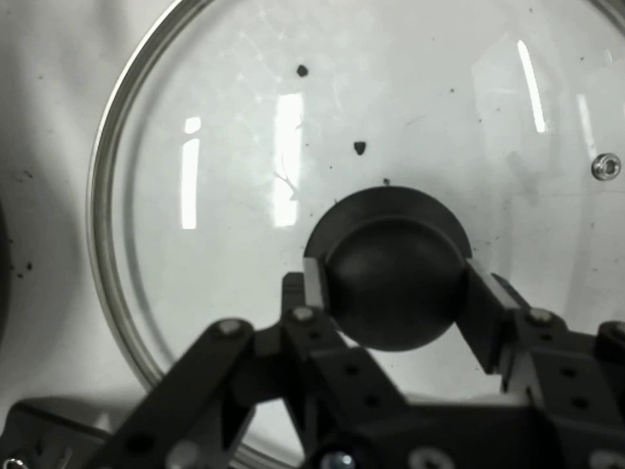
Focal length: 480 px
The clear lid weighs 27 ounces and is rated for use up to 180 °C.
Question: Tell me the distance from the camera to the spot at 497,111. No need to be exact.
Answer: 191 mm.

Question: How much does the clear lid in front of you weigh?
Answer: 27 ounces

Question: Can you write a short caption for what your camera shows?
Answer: A gripper holds the dark knob of a clear, metal-rimmed lid on a pale surface.

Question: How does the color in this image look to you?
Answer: Muted, almost black and white

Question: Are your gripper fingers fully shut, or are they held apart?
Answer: Held apart, around a knob

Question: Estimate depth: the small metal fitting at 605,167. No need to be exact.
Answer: 191 mm.

